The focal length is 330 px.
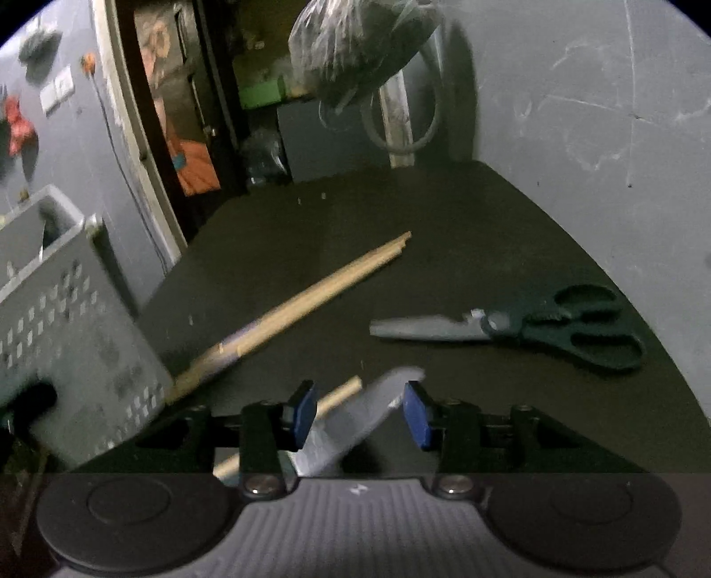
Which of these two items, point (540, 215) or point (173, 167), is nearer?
point (540, 215)

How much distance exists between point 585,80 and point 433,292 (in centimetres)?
24.4

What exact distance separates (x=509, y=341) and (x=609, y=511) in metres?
0.171

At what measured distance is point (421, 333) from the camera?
21.2cm

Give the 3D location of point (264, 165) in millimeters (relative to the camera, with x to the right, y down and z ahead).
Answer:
(-526, -795, 1629)

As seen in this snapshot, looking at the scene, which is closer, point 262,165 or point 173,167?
point 173,167

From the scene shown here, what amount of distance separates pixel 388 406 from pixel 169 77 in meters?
1.841

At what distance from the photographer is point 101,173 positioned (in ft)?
2.326

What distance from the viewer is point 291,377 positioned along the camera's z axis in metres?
0.212

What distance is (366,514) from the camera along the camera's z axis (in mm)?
48

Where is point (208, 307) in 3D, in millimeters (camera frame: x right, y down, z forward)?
(-146, -4, 295)

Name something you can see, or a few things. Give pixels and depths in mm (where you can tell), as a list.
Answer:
- basket (67, 338)
- grey tiled wall (600, 134): 196 mm
- knife blade (356, 423): 177 mm
- dark table (445, 245): 308 mm

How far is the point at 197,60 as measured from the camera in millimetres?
1086

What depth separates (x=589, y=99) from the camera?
0.624ft

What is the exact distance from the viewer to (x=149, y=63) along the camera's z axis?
3.603ft

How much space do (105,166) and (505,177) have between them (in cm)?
104.6

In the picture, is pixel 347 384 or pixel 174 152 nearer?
pixel 347 384

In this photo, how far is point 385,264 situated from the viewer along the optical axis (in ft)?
0.978
